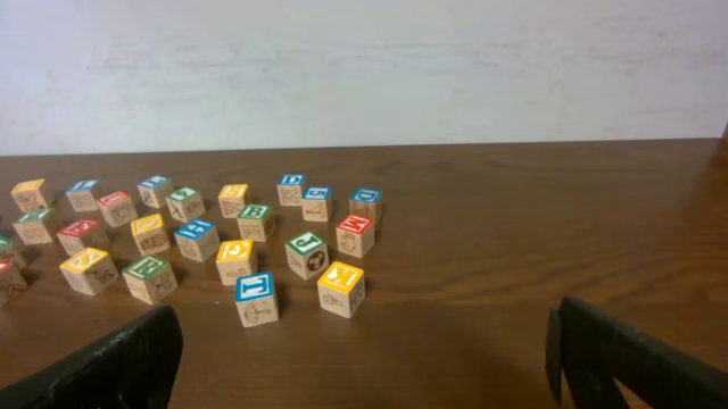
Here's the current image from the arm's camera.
Operator: Left or right: where is the cube seen at (342, 290) relative to the jaws?
a. left b. right
Robot: a
Operator: How far in front of the end effector tip, along its axis, is the cube seen at (342, 290)?
a. 106 millimeters b. 67 millimeters c. 168 millimeters d. 265 millimeters
Robot: c
